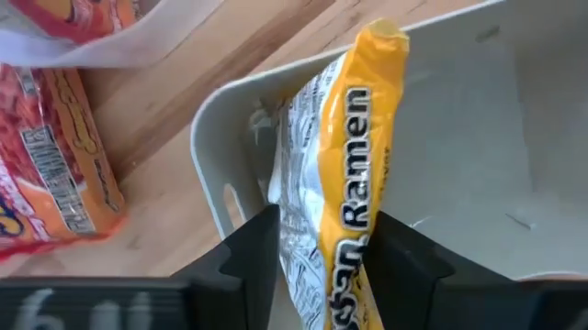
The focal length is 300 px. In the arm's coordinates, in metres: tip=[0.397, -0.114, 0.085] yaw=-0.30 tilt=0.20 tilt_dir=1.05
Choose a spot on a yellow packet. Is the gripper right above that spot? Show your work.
Yellow packet: at (344, 173)
Spot straight below the gripper: (323, 219)
Offset right in the image ≈ 0.001 m
Offset up in the image ≈ 0.022 m
Image right, in the arm's axes = (cos(yaw), sin(yaw)) = (cos(-0.30), sin(-0.30)) = (0.955, -0.296)
Image up, in the arm's axes = (-sin(yaw), cos(yaw)) = (0.296, 0.955)
Move = offset right × image right + offset up × image up = 0.001 × (0.955, -0.296) + 0.022 × (0.296, 0.955) = (0.007, 0.021) m
Goal = tip + move = (0.397, -0.114) + (0.007, 0.021) = (0.404, -0.093) m
Distance to move = √(0.007² + 0.021²) = 0.022 m
Lined up (within 0.02 m)? 0.022 ≥ 0.02, so no
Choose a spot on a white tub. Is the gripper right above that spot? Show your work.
White tub: at (479, 156)
Spot straight below the gripper: (323, 219)
Offset right in the image ≈ 0.116 m
Offset up in the image ≈ 0.012 m
Image right, in the arm's axes = (cos(yaw), sin(yaw)) = (cos(-0.30), sin(-0.30)) = (0.955, -0.296)
Image up, in the arm's axes = (-sin(yaw), cos(yaw)) = (0.296, 0.955)
Move = offset right × image right + offset up × image up = 0.116 × (0.955, -0.296) + 0.012 × (0.296, 0.955) = (0.114, -0.023) m
Goal = tip + move = (0.397, -0.114) + (0.114, -0.023) = (0.511, -0.137) m
Distance to move = √(0.114² + (-0.023)²) = 0.116 m
Lined up (within 0.02 m)? 0.116 ≥ 0.02, so no
